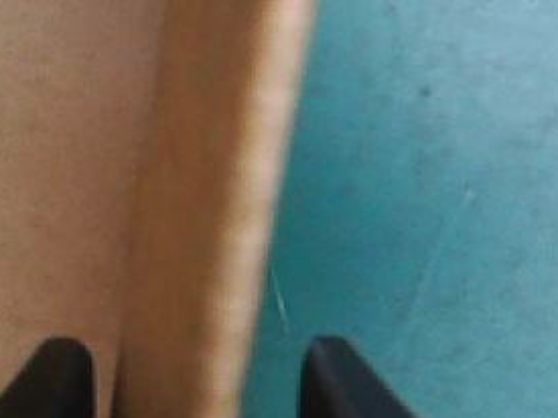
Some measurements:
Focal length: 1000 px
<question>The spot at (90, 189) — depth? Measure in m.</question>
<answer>0.169 m.</answer>
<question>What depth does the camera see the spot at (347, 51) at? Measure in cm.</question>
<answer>16.5 cm, roughly.</answer>
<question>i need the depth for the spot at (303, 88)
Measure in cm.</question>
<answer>Maybe 16.6 cm.</answer>
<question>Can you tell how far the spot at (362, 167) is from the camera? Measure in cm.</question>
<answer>16.9 cm, roughly.</answer>
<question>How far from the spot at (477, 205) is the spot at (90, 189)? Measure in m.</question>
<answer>Roughly 0.065 m in a straight line.</answer>
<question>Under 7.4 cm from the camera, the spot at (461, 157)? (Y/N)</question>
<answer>N</answer>
